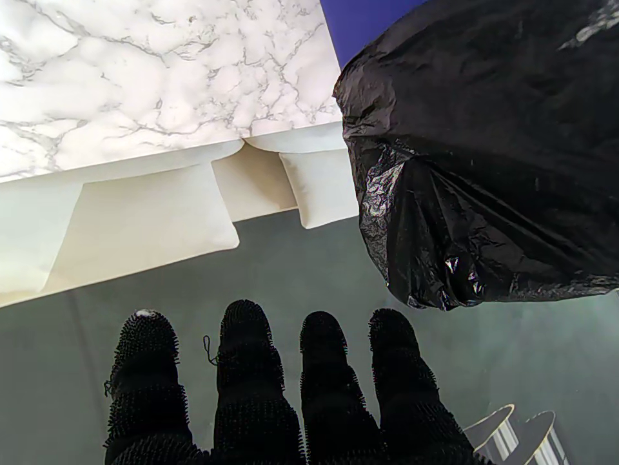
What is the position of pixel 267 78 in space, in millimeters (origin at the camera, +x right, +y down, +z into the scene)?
(-42, -160, 373)

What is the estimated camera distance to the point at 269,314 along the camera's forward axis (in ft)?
1.858

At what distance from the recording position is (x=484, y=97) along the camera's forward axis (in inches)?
5.46

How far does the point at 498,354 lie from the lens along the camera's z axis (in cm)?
69.0

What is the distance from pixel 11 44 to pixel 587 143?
0.326 meters

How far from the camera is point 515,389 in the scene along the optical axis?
679 mm

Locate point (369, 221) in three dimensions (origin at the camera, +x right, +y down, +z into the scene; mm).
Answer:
(38, -7, 222)

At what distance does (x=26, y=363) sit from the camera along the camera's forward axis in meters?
0.448

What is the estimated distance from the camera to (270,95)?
41.1 cm

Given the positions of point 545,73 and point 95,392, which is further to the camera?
point 95,392

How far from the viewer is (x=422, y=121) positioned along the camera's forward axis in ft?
0.528

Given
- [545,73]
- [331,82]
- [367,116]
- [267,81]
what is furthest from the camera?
[331,82]

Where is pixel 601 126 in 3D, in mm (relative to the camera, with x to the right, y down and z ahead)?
(98, -36, 110)

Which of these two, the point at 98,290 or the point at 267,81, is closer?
the point at 267,81

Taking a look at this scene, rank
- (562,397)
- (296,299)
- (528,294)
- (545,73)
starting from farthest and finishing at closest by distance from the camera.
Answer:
(562,397)
(296,299)
(528,294)
(545,73)

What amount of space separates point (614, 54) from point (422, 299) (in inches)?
5.66

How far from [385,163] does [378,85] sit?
1.55 inches

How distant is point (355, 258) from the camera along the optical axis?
658 mm

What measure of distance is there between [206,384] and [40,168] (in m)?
0.334

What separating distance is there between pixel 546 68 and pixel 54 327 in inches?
22.16

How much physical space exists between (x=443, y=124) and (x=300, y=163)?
52.4 cm

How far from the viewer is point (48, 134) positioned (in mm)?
346

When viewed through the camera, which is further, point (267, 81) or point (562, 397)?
point (562, 397)
